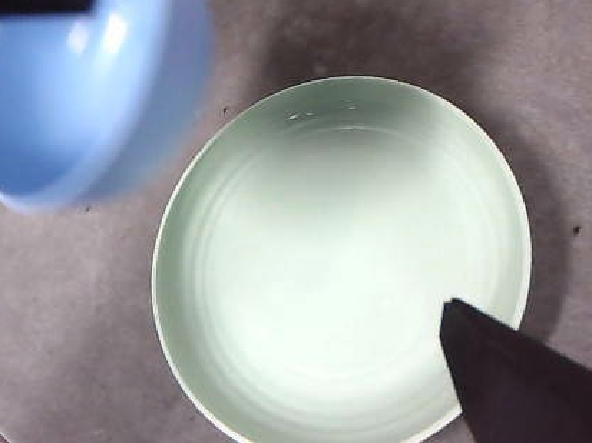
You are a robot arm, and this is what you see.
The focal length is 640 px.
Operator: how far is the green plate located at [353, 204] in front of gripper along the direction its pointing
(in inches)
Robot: 8.5
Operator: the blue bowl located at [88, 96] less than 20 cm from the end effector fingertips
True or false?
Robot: false
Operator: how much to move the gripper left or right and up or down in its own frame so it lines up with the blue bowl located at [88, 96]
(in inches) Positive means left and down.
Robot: 2.6, 0.9
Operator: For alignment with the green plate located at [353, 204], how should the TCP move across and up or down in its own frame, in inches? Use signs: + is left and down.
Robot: -3.2, 3.0
